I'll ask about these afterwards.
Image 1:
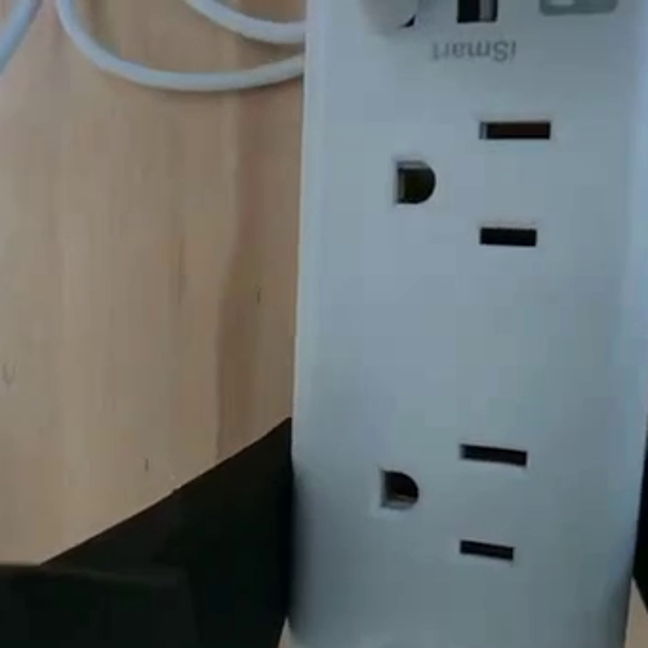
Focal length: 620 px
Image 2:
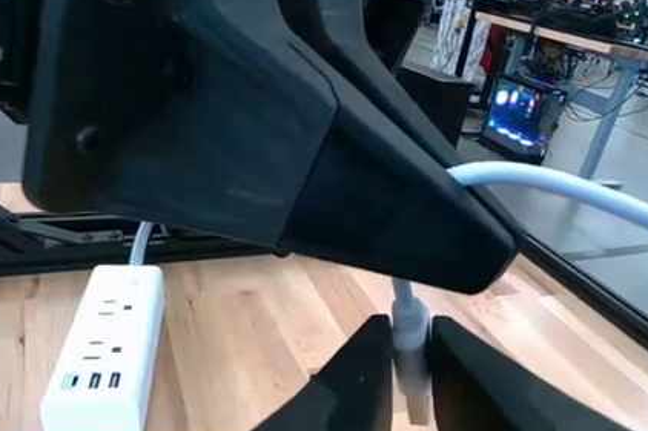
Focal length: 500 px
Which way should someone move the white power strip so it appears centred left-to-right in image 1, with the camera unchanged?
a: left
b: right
a
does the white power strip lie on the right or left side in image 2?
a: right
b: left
b
